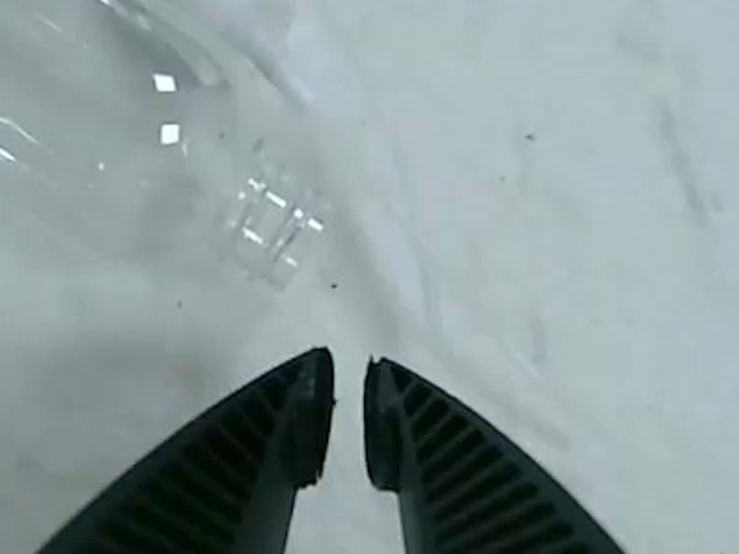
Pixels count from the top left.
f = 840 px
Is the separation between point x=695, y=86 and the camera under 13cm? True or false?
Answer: false
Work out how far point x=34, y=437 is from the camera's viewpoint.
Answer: 15.5cm
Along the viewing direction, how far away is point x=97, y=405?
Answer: 15.9cm
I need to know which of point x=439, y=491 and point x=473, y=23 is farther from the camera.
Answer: point x=473, y=23
